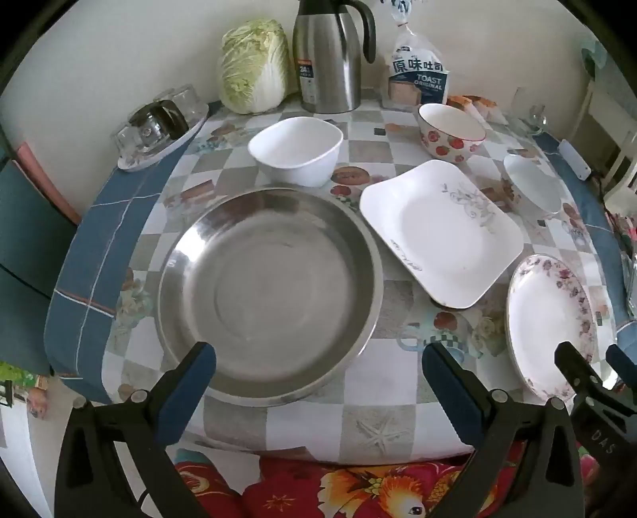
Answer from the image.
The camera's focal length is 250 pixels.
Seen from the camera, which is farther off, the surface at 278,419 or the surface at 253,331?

surface at 253,331

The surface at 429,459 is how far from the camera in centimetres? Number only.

16.0

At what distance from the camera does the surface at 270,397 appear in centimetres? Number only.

17.6

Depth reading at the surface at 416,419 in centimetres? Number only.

17.8

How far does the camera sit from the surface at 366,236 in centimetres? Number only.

22.9

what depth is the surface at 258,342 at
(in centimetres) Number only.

22.5

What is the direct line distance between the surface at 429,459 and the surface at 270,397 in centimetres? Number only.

16.0

